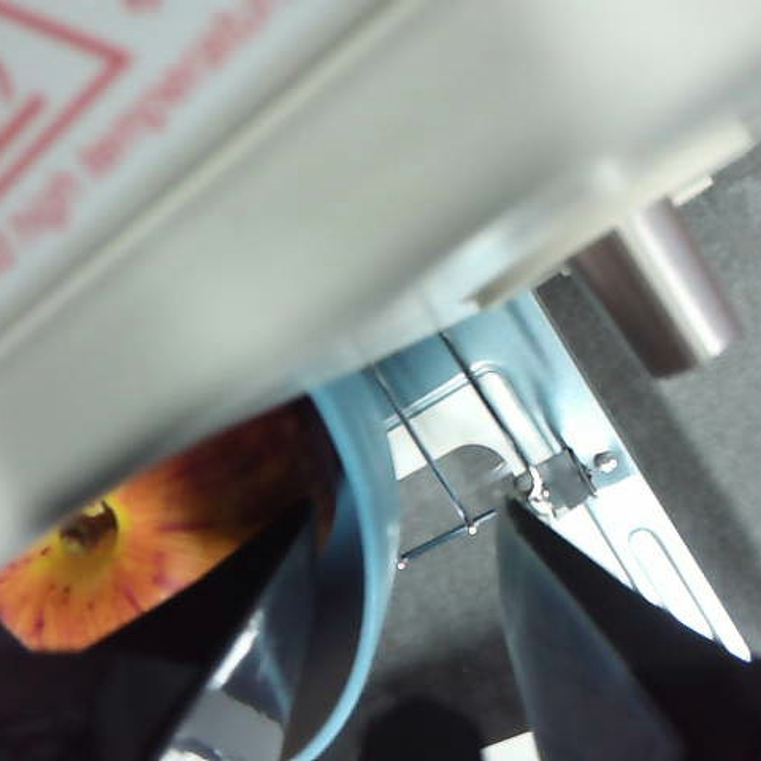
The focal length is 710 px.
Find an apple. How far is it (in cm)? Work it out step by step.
Pixel: (130, 547)
Opposite edges: (5, 628), (312, 437)
Span in pixels = √((312 - 5)² + (628 - 437)²) = 362 px
True span ≈ 6.9 cm
Distance = focal length · true span / span in pixels = 710 · 6.9 / 362 = 13.5 cm
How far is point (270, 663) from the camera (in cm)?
9.7
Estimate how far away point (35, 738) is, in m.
0.053
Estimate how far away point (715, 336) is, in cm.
6.8
